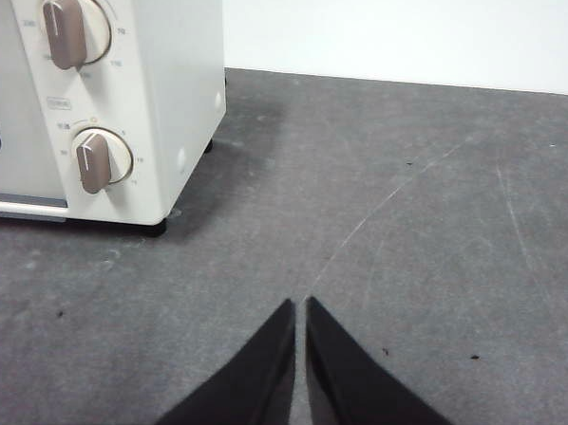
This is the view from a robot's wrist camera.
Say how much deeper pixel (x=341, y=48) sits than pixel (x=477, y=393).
17.0 inches
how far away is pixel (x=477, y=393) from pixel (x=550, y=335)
3.0 inches
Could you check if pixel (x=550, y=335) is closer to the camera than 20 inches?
Yes
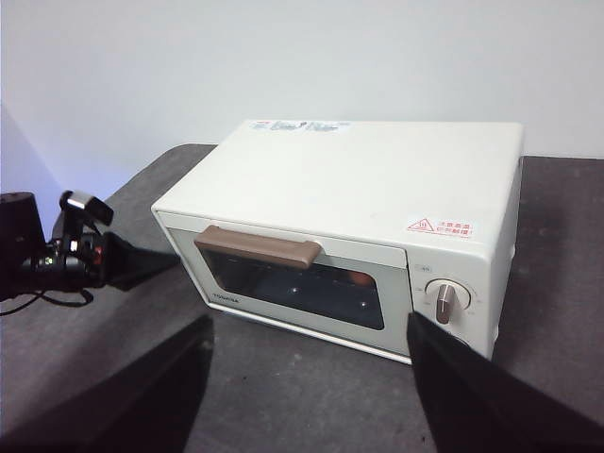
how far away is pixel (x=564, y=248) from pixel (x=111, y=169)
43.0 inches
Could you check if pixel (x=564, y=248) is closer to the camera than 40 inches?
Yes
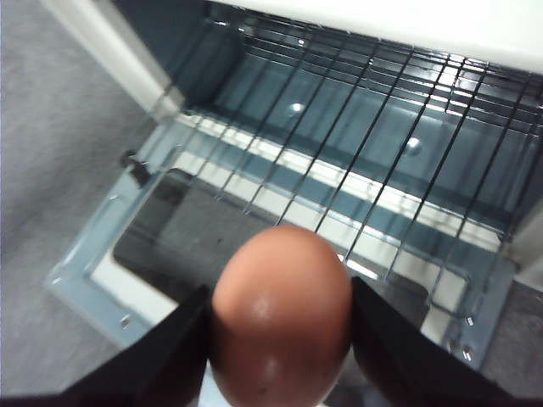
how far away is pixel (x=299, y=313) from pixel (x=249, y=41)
12.3 inches
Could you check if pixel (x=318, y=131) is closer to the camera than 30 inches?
Yes
